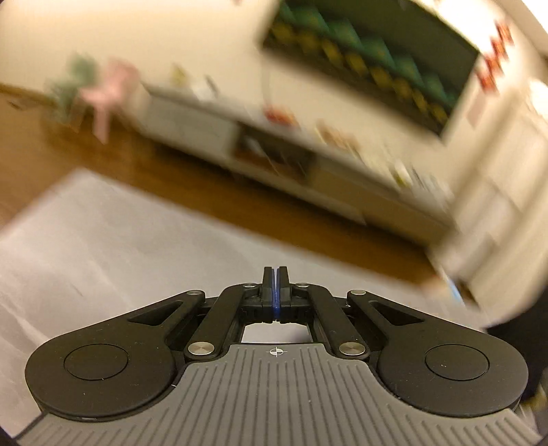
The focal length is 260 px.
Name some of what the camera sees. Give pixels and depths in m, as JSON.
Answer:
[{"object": "dark screen", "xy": [370, 51], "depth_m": 1.296}, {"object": "low white cabinet", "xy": [192, 124], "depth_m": 1.361}, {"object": "wooden floor", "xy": [192, 192], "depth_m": 1.410}, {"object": "pale sheet", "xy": [103, 247], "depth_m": 0.329}, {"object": "pink chair", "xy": [103, 100], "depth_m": 1.327}]

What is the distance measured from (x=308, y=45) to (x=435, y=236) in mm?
1576

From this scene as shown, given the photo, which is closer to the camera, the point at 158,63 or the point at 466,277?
the point at 158,63

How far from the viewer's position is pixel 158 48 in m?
1.406

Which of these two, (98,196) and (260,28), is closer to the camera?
(98,196)

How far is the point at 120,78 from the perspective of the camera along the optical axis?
4.837 feet

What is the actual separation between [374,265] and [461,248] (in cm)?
85.3

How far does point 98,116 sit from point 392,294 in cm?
193.3

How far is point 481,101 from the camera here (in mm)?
1434

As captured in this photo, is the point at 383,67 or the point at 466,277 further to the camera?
the point at 466,277

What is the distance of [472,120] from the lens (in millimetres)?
1529

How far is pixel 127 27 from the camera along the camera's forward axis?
1.290 m

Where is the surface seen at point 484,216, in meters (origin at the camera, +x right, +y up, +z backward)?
(1.569, -0.007, -1.509)

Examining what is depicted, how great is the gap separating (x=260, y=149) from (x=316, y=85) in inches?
22.71

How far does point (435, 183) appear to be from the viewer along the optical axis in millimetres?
1806

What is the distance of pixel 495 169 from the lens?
141.6 cm

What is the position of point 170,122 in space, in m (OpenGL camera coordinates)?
(-0.660, 0.551, -1.357)

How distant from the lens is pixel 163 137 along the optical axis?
4.592 ft
